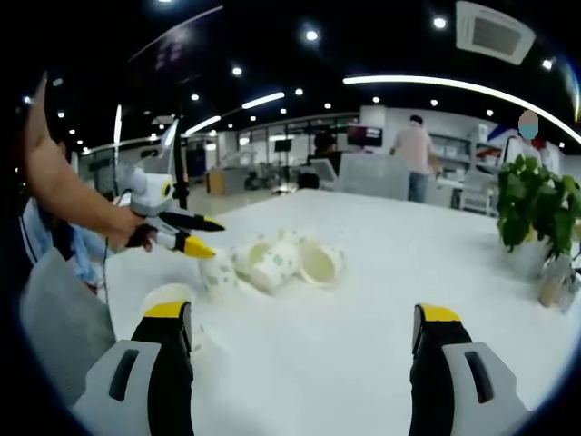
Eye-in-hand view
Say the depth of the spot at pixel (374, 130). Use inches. 106.9
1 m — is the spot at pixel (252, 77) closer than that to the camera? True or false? False.
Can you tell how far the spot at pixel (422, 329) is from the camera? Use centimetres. 7.3
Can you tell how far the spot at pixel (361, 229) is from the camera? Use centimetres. 59.2
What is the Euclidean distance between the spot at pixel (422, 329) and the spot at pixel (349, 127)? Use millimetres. 3130
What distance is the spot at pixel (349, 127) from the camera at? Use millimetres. 2716
